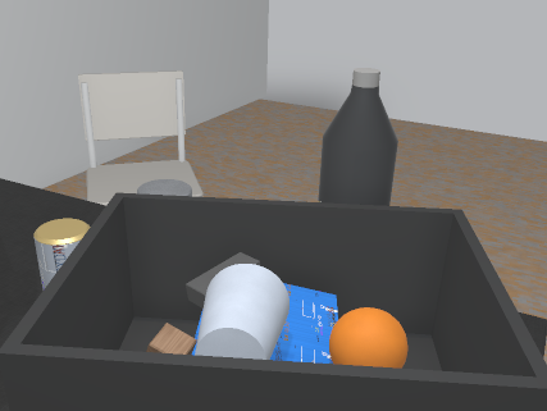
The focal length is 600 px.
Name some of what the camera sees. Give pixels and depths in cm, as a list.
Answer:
- cup [242, 314]: 48.4 cm

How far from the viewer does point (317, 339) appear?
0.618m

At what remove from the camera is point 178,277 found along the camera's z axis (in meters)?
0.728

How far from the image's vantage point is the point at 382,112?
68.2cm

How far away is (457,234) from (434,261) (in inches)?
2.43

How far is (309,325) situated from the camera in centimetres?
63.8

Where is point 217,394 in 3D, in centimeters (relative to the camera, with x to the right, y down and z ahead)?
(-4.1, 13.9, 43.0)

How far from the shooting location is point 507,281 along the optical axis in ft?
8.806

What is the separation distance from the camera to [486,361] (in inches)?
20.91

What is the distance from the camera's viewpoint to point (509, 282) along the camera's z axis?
8.774 ft

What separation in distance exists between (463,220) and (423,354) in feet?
0.557

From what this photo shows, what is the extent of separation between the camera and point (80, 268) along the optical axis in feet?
1.822

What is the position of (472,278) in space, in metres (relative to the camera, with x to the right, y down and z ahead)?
(0.195, 0.072, 0.589)
